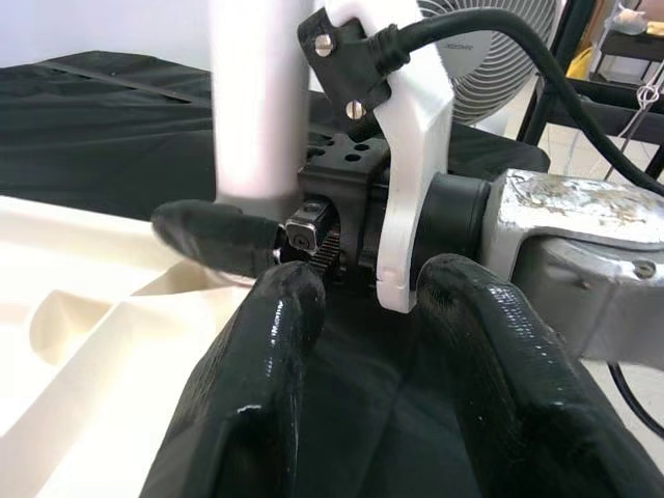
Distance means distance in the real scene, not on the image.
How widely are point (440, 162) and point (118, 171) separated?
0.304 m

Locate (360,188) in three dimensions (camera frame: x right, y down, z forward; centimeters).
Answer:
(0.9, -2.0, 13.8)

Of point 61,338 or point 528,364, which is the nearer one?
point 528,364

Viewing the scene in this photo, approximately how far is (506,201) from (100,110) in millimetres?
484

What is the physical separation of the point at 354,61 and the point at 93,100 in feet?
1.618

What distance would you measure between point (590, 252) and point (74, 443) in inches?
7.15

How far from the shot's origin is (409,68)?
115 millimetres

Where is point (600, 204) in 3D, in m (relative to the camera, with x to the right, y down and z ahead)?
(0.078, -0.014, 0.124)

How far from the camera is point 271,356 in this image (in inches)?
2.48

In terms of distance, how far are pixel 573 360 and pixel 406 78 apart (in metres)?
0.084

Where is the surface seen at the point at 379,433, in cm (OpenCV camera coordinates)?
(2.0, 7.8, 18.3)

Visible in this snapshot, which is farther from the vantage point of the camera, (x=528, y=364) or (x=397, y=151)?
(x=397, y=151)

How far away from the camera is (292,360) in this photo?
0.065m

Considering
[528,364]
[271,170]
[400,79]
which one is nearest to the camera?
[528,364]

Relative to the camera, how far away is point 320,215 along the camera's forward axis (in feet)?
0.464

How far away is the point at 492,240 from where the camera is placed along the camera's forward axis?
0.409 ft

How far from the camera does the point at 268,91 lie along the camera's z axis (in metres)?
0.149

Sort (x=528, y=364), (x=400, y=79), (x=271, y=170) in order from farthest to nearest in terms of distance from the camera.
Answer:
(x=271, y=170)
(x=400, y=79)
(x=528, y=364)

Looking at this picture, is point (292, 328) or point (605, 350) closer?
point (292, 328)

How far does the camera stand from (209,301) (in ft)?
0.575

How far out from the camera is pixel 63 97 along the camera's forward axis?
50.1 cm

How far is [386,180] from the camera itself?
142mm

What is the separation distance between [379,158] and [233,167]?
57mm
